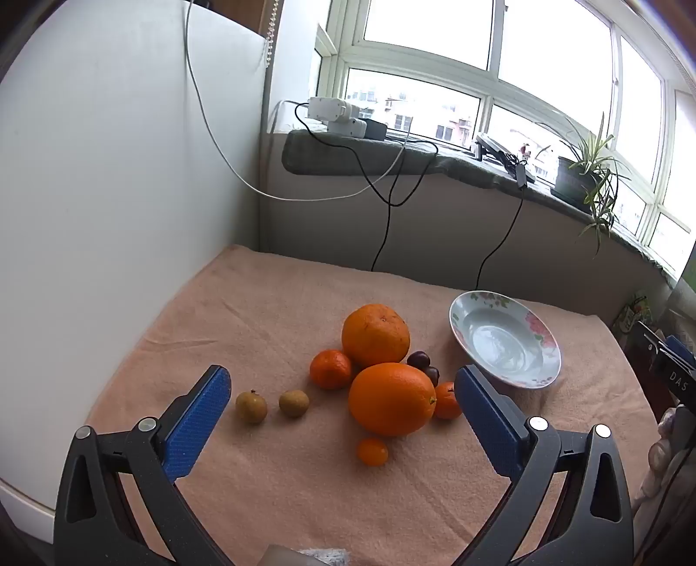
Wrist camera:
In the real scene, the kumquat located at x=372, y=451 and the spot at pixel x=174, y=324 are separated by 26 centimeters, point to point.
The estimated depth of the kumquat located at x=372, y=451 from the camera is 18 centimeters.
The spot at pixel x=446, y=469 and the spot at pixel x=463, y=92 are 135 centimeters apart.
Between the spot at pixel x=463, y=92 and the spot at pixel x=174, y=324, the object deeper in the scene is the spot at pixel x=463, y=92.
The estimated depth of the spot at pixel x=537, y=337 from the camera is 31 centimeters.
